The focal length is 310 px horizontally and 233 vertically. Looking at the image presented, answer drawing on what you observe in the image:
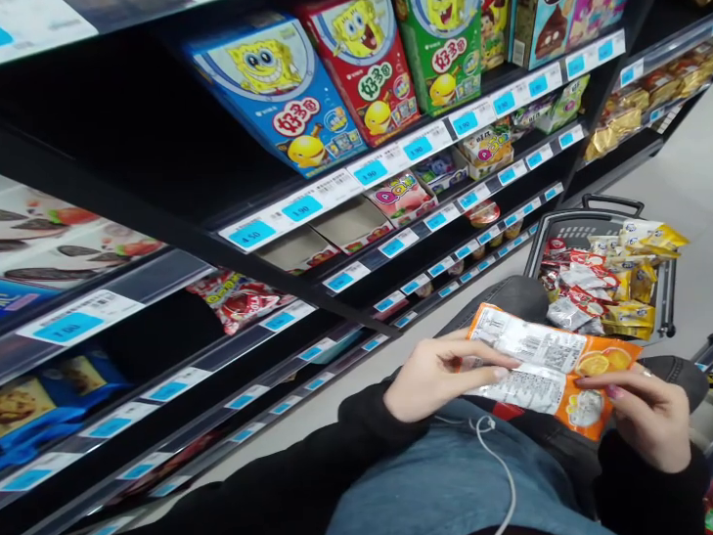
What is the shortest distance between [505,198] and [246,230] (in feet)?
1.963

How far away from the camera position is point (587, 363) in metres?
0.196

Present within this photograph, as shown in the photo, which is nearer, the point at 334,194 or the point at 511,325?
the point at 511,325

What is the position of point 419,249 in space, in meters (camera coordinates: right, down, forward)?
(0.160, -0.067, 0.872)

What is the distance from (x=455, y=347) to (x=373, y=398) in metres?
0.080

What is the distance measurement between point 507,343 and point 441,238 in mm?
702

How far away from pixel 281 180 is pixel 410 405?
354 mm

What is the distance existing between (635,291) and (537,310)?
0.379 m

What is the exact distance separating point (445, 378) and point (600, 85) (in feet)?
2.652

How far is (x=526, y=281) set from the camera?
50.8 cm

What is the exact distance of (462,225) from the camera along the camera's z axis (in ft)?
2.872

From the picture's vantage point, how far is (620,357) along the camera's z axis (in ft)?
0.622

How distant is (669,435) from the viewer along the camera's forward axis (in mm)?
140

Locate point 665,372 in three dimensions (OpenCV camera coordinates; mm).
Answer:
(478, 224, 350)

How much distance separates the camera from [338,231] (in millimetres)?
666

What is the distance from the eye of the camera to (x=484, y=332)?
0.247 meters

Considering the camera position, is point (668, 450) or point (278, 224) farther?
point (278, 224)

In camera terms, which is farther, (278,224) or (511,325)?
(278,224)

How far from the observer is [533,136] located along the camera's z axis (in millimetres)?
634

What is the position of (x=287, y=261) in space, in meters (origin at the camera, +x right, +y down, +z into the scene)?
(-0.111, -0.011, 0.682)

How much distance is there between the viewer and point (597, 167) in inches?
36.70
